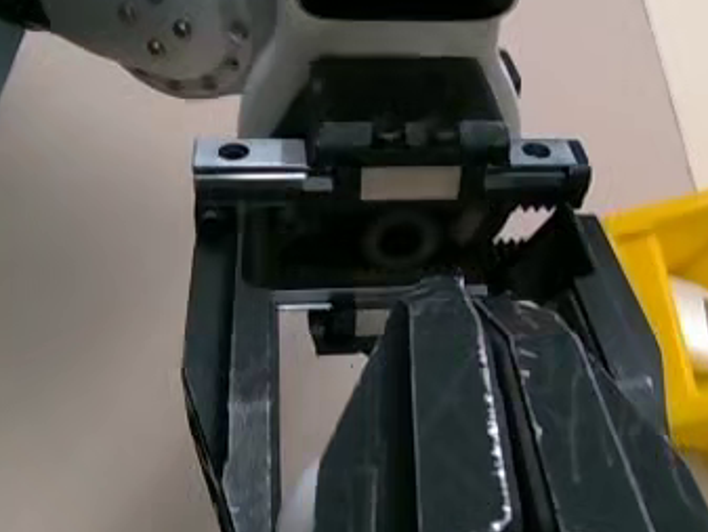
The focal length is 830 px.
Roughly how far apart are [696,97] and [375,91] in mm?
497

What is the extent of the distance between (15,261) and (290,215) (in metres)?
0.203

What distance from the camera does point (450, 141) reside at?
0.470ft

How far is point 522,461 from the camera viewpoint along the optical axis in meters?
0.065

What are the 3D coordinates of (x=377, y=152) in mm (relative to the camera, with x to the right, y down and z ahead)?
(4, -19, 142)

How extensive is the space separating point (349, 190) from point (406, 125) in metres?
0.015

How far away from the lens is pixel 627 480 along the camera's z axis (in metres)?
0.063

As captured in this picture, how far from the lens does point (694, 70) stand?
0.599 m

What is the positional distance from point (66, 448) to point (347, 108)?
0.191 m

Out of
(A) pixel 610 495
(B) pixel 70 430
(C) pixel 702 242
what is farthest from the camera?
(C) pixel 702 242

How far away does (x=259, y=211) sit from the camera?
0.149m

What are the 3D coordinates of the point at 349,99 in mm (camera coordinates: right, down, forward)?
(-1, -30, 149)

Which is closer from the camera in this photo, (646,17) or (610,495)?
(610,495)

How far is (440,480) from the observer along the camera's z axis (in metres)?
0.062

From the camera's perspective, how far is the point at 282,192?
0.145 meters

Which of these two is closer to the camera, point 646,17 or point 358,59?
point 358,59

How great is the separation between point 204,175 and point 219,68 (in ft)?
0.363

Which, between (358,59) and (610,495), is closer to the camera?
(610,495)

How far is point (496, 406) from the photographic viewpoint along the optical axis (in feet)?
0.223

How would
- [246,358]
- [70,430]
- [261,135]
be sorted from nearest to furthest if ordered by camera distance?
[246,358] < [261,135] < [70,430]

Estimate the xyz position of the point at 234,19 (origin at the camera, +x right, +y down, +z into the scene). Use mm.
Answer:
(-33, -67, 230)

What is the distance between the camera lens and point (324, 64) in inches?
6.14

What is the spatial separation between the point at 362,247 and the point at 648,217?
0.895 ft
